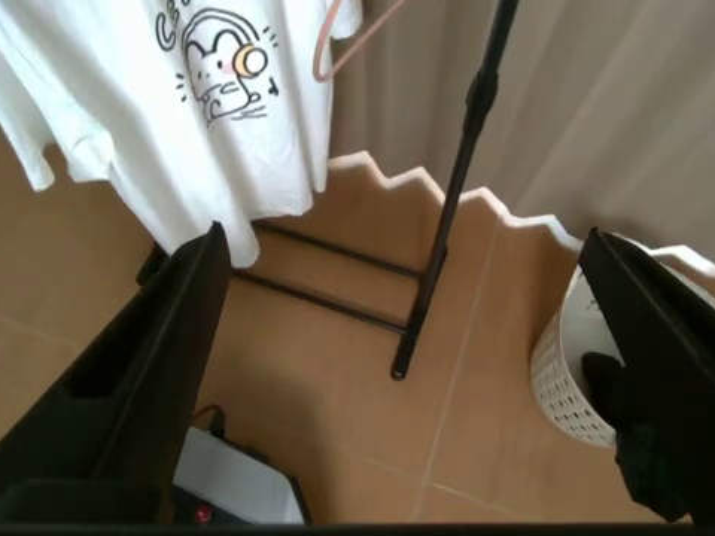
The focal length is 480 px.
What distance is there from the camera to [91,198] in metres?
1.333

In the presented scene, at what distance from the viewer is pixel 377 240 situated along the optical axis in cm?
130.1

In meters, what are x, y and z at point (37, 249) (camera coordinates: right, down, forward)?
(-0.830, -0.048, 1.260)

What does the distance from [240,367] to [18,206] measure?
784 mm

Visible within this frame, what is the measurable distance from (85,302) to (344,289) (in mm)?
646

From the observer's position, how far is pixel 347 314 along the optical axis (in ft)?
3.838

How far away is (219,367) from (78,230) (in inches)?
22.48

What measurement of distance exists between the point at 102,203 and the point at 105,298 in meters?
0.287

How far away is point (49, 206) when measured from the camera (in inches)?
51.74

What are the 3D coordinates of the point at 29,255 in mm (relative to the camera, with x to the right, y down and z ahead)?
(-848, -33, 1251)

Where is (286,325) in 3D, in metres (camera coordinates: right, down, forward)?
(-0.170, 0.140, 1.172)

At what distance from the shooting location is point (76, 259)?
49.35 inches

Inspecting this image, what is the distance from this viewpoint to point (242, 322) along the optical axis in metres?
1.158

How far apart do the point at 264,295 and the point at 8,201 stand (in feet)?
2.543

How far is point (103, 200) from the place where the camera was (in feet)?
4.371

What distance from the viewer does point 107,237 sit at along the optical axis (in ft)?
4.236

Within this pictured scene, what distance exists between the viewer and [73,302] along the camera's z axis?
1.202 metres
